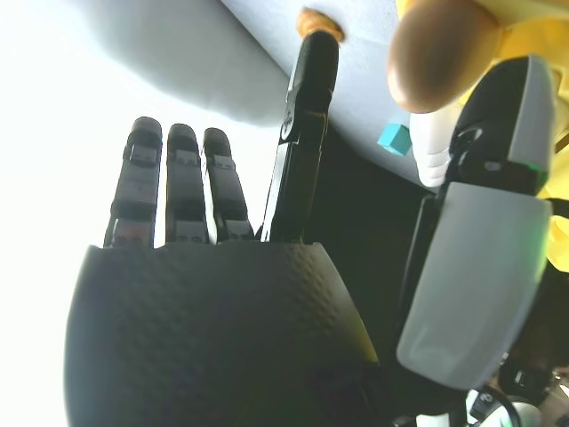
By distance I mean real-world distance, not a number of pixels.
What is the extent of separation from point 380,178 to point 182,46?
0.532 meters

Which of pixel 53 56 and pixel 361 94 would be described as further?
pixel 361 94

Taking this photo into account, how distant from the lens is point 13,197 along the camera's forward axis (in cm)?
25.0

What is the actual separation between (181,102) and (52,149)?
135 mm

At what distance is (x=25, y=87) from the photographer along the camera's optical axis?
0.227 m

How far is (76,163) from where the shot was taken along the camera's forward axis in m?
0.270

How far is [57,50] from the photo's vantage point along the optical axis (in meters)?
0.229

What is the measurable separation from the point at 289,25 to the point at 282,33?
28mm

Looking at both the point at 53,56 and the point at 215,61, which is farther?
the point at 215,61

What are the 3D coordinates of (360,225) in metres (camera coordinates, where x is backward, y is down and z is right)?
(-0.684, 0.009, 0.178)

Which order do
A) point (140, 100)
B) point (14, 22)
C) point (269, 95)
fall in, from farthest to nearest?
point (269, 95) > point (140, 100) > point (14, 22)

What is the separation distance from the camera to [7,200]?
0.813 feet

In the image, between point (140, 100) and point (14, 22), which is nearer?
point (14, 22)

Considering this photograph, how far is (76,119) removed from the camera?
0.257 metres

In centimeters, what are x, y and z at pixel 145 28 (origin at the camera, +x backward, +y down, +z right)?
(-25.9, -18.5, -13.5)

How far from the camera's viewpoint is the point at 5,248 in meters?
0.255

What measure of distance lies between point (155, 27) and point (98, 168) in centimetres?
15.1

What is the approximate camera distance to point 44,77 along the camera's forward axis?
0.232 m

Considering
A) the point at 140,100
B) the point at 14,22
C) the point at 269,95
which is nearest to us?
the point at 14,22

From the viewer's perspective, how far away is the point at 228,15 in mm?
306

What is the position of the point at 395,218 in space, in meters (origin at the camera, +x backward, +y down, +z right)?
(-0.677, -0.008, 0.260)

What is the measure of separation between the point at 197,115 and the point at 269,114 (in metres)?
0.117
